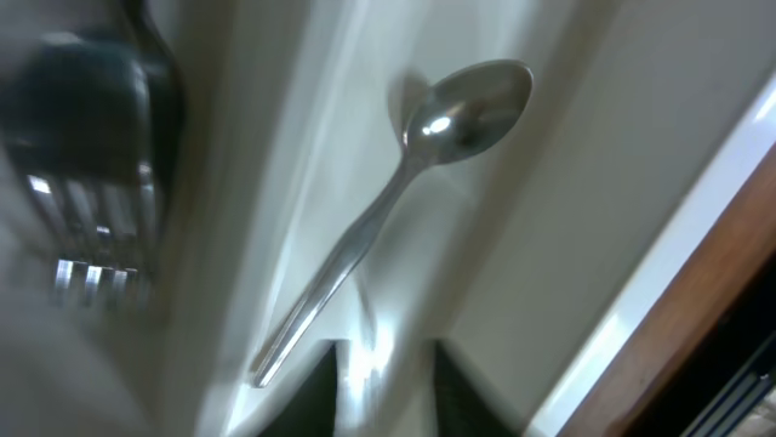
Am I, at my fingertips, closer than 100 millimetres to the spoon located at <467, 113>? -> yes
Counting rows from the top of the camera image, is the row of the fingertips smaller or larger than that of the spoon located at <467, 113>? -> larger
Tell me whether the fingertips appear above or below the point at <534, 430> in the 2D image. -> above
